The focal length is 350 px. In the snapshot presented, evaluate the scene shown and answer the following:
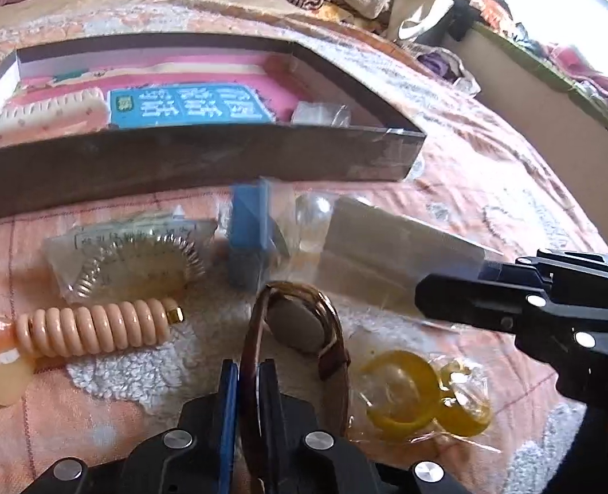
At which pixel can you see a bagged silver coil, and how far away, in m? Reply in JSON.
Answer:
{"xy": [133, 261], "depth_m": 0.124}

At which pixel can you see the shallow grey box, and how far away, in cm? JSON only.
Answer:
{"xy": [179, 175], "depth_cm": 17.0}

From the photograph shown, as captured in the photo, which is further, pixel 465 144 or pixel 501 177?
pixel 465 144

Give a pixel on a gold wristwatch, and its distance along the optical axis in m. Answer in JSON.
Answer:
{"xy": [300, 319], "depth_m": 0.136}

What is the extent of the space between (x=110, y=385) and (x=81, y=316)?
27 millimetres

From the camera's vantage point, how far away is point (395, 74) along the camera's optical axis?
513mm

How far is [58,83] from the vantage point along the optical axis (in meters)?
0.240

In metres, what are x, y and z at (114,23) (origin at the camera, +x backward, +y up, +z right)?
(-0.433, 0.380, -0.284)

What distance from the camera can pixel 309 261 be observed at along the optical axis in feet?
0.465

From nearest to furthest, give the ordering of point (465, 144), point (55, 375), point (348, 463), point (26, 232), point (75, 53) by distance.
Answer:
point (348, 463), point (55, 375), point (26, 232), point (75, 53), point (465, 144)

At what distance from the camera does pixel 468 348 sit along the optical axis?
17.1 cm

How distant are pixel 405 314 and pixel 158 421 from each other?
10.7cm

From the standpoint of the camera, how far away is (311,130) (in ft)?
0.608

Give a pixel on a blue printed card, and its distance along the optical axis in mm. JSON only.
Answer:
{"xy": [184, 106], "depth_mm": 237}

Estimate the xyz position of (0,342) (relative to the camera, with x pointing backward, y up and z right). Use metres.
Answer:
(-0.083, -0.030, -0.101)

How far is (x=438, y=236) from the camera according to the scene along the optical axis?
13.8 centimetres

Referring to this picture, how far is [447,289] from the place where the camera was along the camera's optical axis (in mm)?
128

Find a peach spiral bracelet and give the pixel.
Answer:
(98, 326)

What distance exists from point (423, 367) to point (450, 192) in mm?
172

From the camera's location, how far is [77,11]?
20.29 inches

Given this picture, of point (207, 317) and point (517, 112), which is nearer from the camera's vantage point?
point (207, 317)

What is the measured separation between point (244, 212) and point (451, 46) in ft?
6.811
